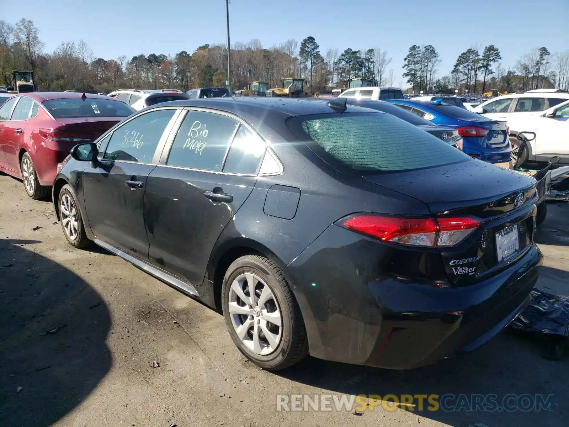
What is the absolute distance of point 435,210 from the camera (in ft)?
7.16

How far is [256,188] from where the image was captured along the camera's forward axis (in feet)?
8.95

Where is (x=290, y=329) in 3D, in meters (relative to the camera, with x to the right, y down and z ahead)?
(0.03, 0.67, 2.54)

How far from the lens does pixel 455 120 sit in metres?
7.95

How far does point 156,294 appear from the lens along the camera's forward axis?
3.90 meters

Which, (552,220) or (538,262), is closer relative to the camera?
(538,262)

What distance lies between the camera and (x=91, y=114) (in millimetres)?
6957

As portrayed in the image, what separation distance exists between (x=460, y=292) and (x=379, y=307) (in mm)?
418

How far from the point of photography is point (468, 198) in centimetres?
230

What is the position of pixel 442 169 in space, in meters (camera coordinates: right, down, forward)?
(0.98, -0.27, 2.71)

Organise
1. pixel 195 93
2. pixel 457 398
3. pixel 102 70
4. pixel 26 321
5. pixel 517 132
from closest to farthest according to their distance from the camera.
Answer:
1. pixel 457 398
2. pixel 26 321
3. pixel 517 132
4. pixel 195 93
5. pixel 102 70

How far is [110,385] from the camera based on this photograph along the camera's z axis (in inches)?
105

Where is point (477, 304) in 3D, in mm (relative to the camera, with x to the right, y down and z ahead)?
(985, 462, 2232)

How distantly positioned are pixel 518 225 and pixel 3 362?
3.38m

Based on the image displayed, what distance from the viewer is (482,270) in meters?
2.31

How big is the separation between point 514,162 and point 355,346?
942 cm

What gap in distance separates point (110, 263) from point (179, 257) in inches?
65.3

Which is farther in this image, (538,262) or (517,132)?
(517,132)

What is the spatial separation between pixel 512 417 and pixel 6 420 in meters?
2.77

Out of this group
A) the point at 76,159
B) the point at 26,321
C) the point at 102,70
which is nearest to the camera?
the point at 26,321

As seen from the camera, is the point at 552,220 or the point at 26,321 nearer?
the point at 26,321

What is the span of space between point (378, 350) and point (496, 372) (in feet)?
3.60

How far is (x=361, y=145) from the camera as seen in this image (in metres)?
2.83
